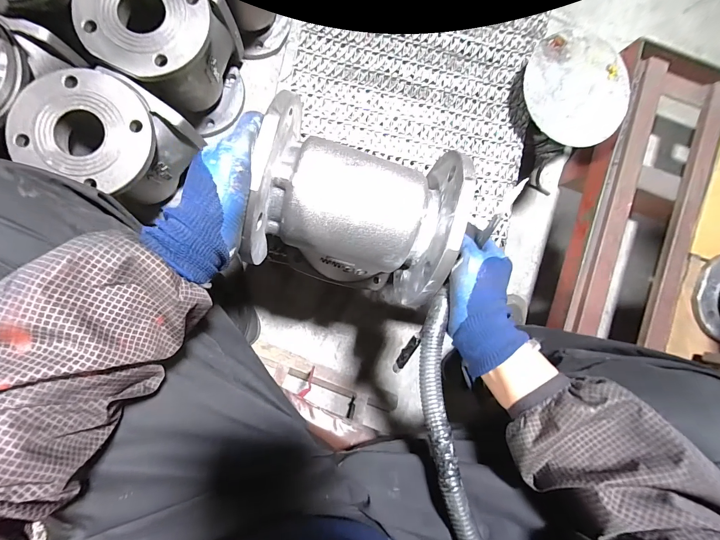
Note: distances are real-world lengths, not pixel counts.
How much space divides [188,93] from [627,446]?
0.708 meters

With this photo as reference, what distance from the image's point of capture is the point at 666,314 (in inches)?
24.23

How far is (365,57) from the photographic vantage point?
473 mm

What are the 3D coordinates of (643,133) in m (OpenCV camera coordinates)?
(0.536, -0.258, 0.591)

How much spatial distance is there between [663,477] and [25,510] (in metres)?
0.372

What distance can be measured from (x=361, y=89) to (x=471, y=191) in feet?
0.947

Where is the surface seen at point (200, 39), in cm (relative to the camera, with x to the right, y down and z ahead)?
(-22.8, -32.9, 44.8)

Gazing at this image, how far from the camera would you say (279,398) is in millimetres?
360

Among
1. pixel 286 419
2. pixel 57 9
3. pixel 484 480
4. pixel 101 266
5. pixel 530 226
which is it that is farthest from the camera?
pixel 530 226

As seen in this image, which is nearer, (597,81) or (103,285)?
(103,285)

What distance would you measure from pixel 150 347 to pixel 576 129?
58.2 centimetres

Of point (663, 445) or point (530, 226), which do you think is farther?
point (530, 226)

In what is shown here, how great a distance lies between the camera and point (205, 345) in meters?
0.297

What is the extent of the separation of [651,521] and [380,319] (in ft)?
1.657

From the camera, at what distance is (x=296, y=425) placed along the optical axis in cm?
34.5

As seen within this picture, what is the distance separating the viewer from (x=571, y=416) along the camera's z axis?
225mm

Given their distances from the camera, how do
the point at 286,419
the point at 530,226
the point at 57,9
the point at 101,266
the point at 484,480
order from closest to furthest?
the point at 101,266 < the point at 484,480 < the point at 286,419 < the point at 57,9 < the point at 530,226

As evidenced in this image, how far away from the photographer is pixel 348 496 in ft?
0.930

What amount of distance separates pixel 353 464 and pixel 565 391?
0.202 m

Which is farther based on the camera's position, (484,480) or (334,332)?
(334,332)

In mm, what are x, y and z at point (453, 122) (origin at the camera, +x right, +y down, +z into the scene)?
(145, -227, 484)

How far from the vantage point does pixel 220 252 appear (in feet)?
0.799

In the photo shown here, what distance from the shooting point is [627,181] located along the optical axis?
0.591 metres
